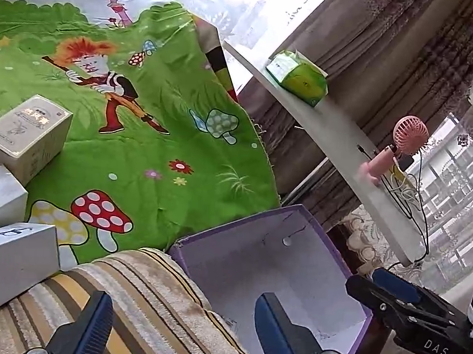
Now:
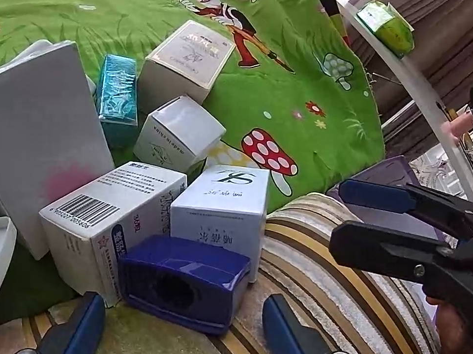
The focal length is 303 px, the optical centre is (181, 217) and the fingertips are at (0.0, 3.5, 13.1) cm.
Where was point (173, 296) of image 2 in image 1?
out of view
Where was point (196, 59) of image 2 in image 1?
[19, 132]
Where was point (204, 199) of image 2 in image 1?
out of view
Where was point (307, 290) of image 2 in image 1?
[35, 324]
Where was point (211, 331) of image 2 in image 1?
out of view
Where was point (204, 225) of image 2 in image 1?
out of view
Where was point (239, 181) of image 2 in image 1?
[10, 234]
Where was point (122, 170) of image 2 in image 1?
out of view
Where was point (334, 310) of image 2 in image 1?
[48, 339]
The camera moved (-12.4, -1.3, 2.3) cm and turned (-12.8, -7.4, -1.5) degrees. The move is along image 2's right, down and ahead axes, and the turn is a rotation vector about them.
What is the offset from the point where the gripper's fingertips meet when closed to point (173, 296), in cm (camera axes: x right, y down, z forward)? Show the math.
Same point in image 1: out of view, so can't triangulate
Depth ~ 11.8 cm
Right of the camera = (x - centre x) * depth / focal length = (173 - 181) * 11.8 / 303 = -0.3 cm
Down from the camera = (y - centre y) * depth / focal length = (296 - 217) * 11.8 / 303 = 3.1 cm
From the fingertips = (right, down, depth) - fingertips = (-0.3, 3.1, 11.8) - (0.0, 3.5, 13.1) = (-0.3, -0.4, -1.3) cm
If I closed now, would that point be between the fingertips? yes
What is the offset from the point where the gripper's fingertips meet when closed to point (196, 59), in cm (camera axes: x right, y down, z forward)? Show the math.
Same point in image 1: (19, 132)
Lens distortion: too large to triangulate
Depth ~ 20.6 cm
Right of the camera ~ 1.1 cm
Down from the camera ~ -11.9 cm
From the fingertips = (right, down, depth) - fingertips = (1.1, -11.9, 20.6) - (0.0, 3.5, 13.1) = (1.1, -15.4, 7.5) cm
If I closed now, would that point be between the fingertips? no
